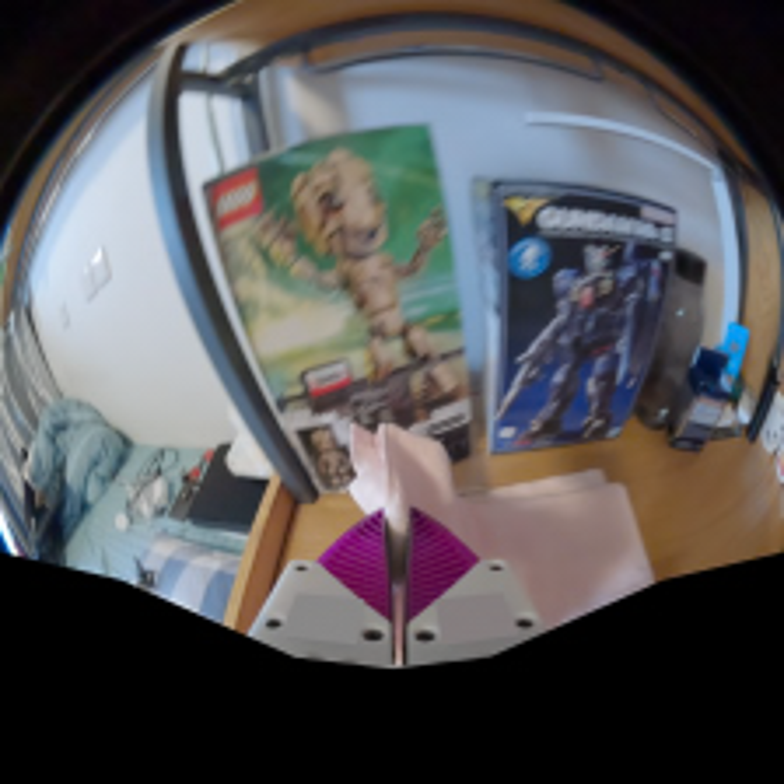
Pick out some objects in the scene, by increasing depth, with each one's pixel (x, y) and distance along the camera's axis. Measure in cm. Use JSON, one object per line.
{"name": "Gundam model kit box", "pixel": [579, 271], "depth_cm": 20.1}
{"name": "Gundam model kit box", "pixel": [334, 250], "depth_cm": 22.1}
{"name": "black laptop", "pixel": [222, 498], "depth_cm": 52.0}

